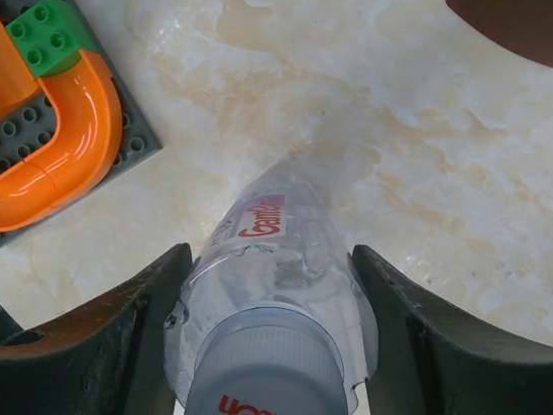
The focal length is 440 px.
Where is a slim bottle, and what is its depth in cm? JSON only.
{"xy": [281, 249], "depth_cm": 10.9}
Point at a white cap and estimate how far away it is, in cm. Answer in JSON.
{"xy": [270, 391], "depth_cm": 7.9}
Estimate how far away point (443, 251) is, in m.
0.26
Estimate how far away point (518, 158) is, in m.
0.24
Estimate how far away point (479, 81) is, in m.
0.24
